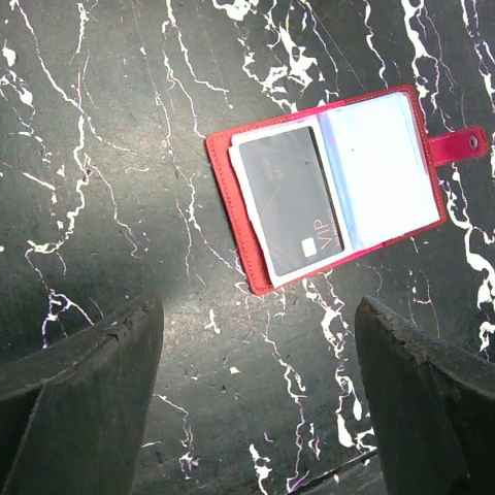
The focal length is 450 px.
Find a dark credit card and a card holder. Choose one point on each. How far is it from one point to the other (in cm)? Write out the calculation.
Dark credit card: at (279, 157), depth ≈ 27.9 cm
Card holder: at (325, 170), depth ≈ 29.0 cm
Difference in the image plane ≈ 3.0 cm
Depth difference = 29.0 - 27.9 = 1.1 cm
Total distance = √(difference in the image plane² + depth difference²) = √(3.0² + 1.1²) = 3.2 cm
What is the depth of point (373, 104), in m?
0.300
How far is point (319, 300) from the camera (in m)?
0.304
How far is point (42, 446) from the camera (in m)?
0.069
